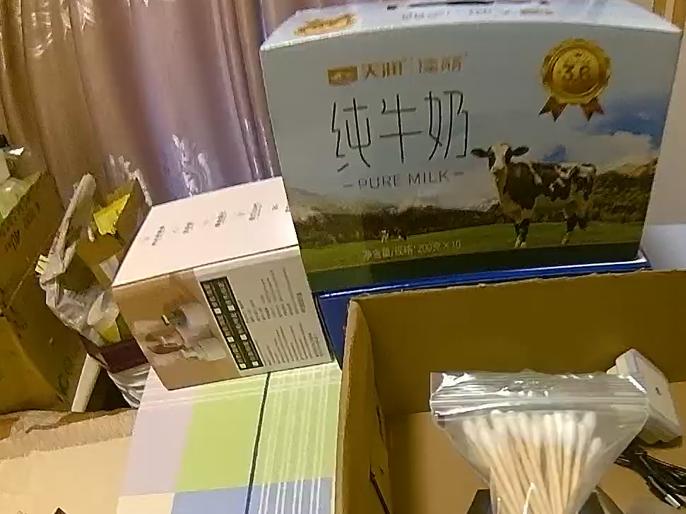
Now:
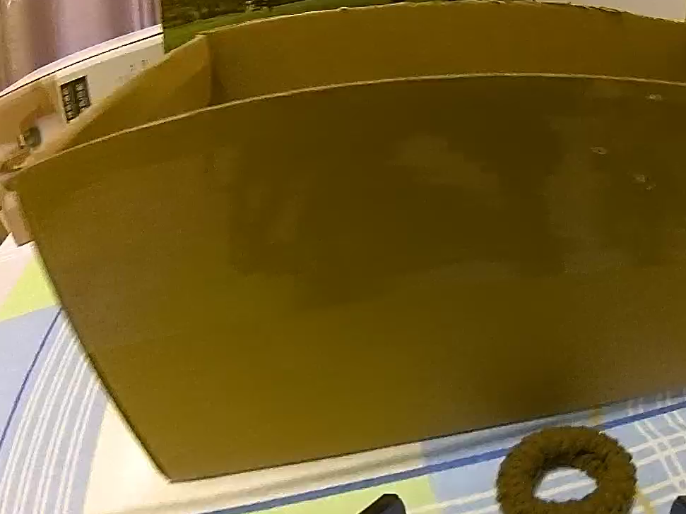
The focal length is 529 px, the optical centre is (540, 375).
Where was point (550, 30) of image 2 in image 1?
[655, 293]
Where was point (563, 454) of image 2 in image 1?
out of view
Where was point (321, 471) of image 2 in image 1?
out of view
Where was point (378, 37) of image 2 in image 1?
[512, 308]
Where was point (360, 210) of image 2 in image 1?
out of view
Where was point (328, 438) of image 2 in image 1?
out of view
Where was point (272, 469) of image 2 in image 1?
out of view
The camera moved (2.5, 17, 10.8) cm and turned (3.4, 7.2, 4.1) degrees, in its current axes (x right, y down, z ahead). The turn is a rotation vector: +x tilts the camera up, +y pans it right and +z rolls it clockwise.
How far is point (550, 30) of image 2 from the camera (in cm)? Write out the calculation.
In image 1: (655, 293)
Lens distortion: too large to triangulate
Depth ≈ 27.3 cm
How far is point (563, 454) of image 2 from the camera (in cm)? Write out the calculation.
In image 1: out of view, so can't triangulate
Depth ≈ 18.2 cm
